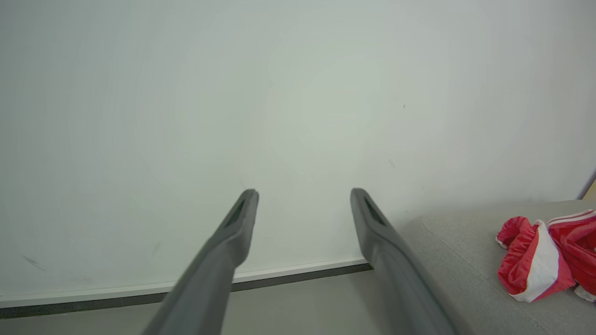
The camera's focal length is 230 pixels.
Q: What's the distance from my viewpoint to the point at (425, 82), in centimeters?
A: It's roughly 58.4 cm from the lens.
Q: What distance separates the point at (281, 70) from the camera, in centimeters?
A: 47.3 cm or so.
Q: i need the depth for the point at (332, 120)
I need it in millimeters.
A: 555 mm, roughly.
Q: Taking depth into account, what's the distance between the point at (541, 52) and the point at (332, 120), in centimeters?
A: Estimated: 71.1 cm.
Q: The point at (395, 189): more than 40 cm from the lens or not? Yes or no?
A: Yes.
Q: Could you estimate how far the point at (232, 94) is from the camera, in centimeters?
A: I'd estimate 46.5 cm.
